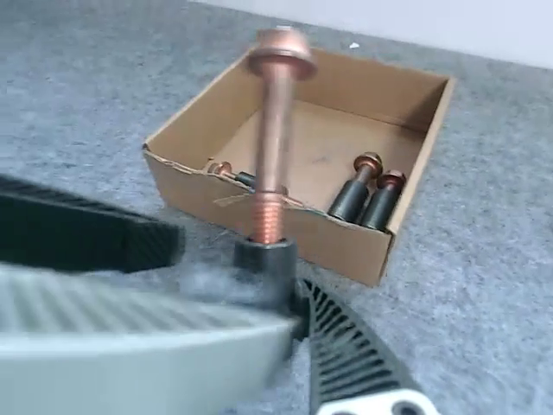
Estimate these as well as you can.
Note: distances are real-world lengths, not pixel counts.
> Could you work out the distance between the spot at pixel (149, 211) and the spot at pixel (292, 50)?
about 8 in
> Compared with the spot at pixel (51, 83), is the spot at pixel (480, 384) closer to the camera? Answer yes or no.
yes
> Tell me the distance from the viewpoint to the spot at pixel (371, 339).
about 4 in
> Depth comparison between the spot at pixel (292, 50) and the spot at pixel (390, 29): which is farther?
the spot at pixel (390, 29)
> Is it the case that the spot at pixel (410, 29) is closer to the camera than the spot at pixel (149, 211)? Answer yes or no.
no
